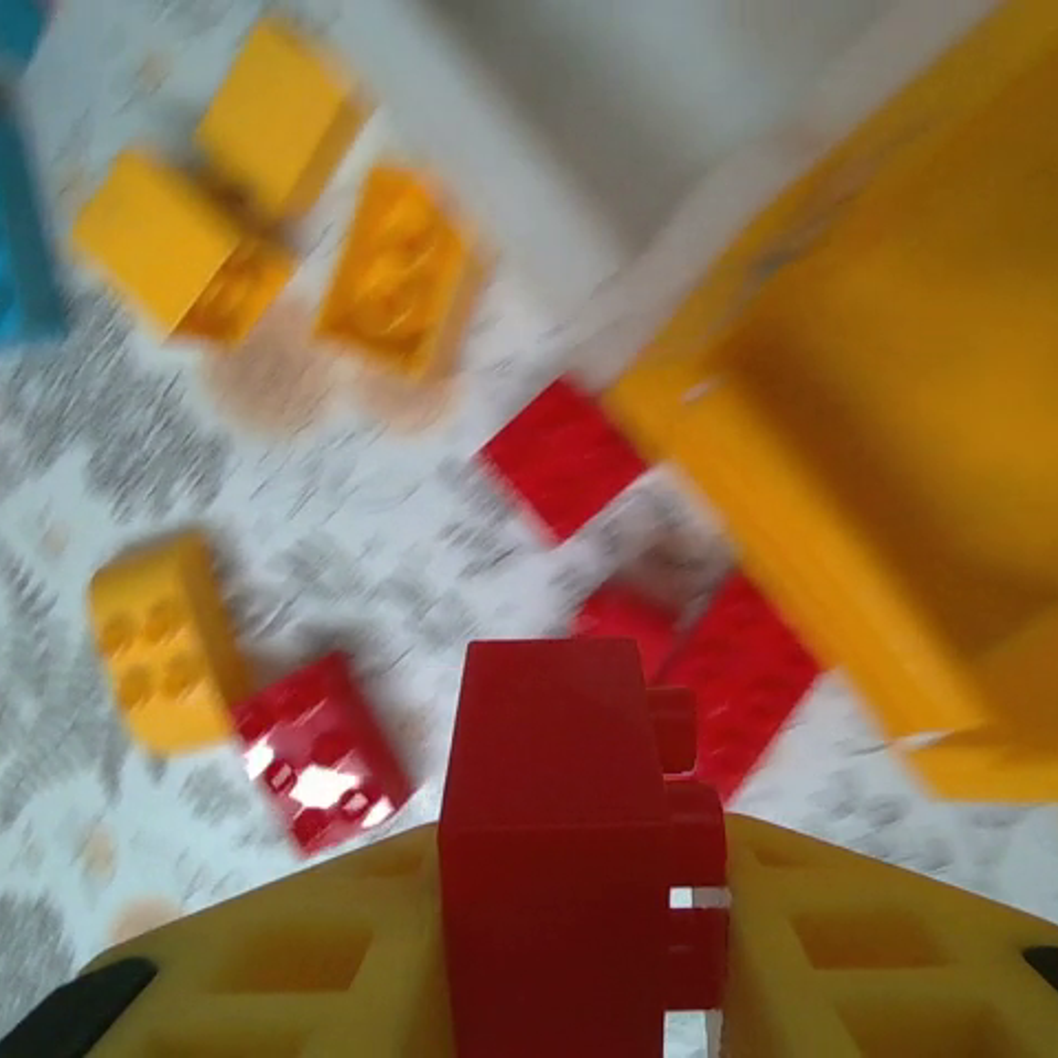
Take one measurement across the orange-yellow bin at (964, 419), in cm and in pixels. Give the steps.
Actual size ~ 14.8 cm
Opposite edges: (937, 60), (937, 792)
Apparent size = 792 - 60 = 732 px
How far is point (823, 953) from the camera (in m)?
0.071
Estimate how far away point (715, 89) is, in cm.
21.2
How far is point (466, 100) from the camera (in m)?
0.222
